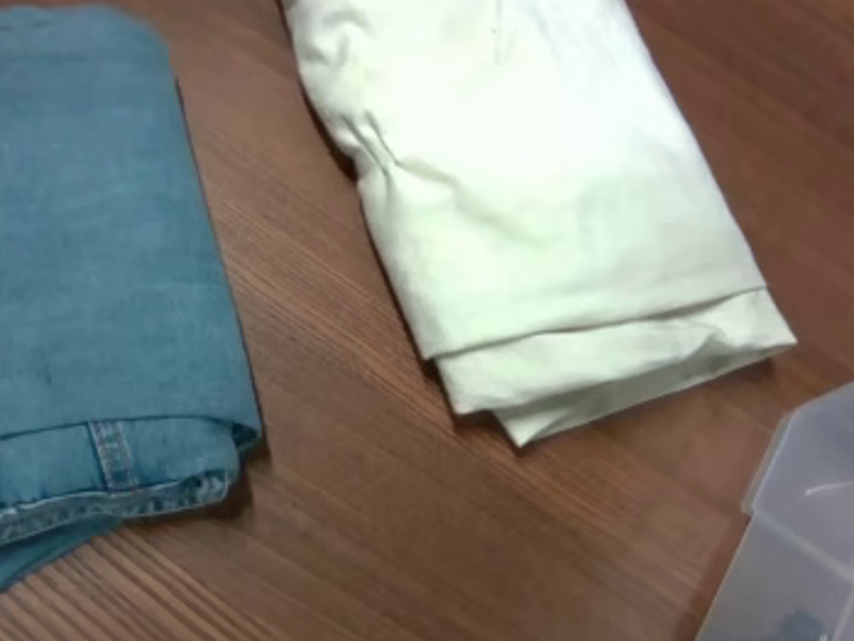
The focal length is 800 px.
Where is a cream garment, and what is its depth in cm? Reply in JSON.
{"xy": [561, 245], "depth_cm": 36.1}
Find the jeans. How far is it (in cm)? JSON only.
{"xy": [23, 392], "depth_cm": 30.5}
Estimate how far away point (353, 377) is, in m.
0.380
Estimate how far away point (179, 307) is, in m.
0.328
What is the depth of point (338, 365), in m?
0.380
